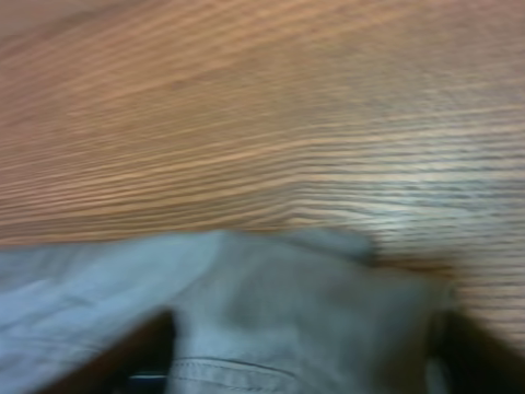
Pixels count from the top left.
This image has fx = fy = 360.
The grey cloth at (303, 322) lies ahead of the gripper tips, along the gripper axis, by 5.8 cm.
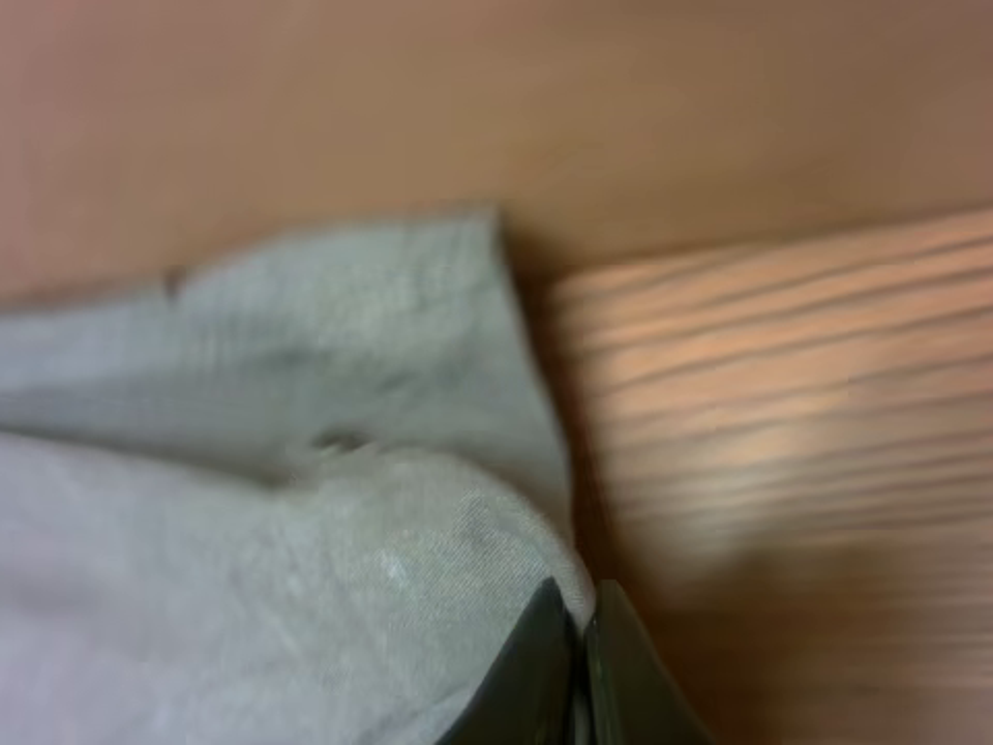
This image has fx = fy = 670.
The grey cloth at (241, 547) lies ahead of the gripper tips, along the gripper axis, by 8.1 cm.
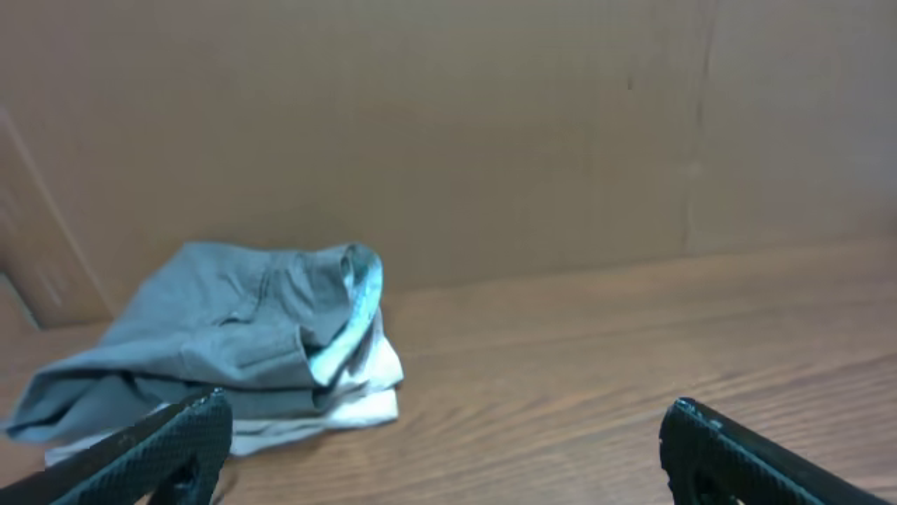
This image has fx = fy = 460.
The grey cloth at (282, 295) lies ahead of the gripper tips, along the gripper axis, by 34.4 cm.
